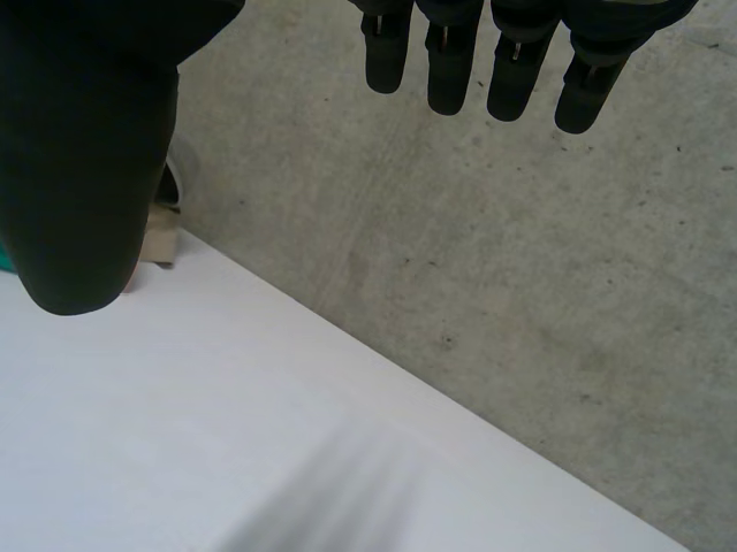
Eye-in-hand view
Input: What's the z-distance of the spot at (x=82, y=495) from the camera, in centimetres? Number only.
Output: 28.7
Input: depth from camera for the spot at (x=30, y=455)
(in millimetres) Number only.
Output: 296
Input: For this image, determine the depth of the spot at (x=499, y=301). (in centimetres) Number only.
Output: 65.7
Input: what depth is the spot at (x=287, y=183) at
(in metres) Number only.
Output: 0.762
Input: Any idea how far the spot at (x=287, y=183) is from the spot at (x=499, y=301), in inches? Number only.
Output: 15.4
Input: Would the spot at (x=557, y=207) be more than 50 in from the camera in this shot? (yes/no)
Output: no
